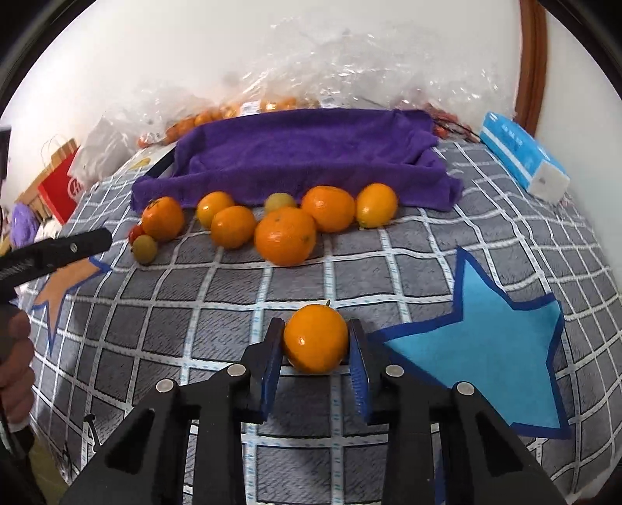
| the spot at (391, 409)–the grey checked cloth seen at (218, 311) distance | 115mm |
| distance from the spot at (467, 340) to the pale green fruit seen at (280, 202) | 160mm |
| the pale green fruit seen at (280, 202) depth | 177mm |
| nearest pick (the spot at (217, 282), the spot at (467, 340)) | the spot at (467, 340) |
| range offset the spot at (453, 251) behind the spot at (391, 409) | 98mm |
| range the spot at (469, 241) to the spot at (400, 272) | 73mm |
